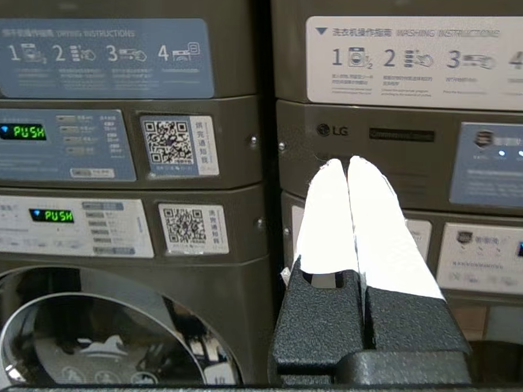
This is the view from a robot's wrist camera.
The QR-code sticker located at (194, 225) — how wide is it in reality? Roughly is fine. Reply in plain English. -> Maybe 4 in.
How far from the camera would you say the QR-code sticker located at (194, 225) is? Roughly is fine. Reply in plain English. -> Approximately 23 in.
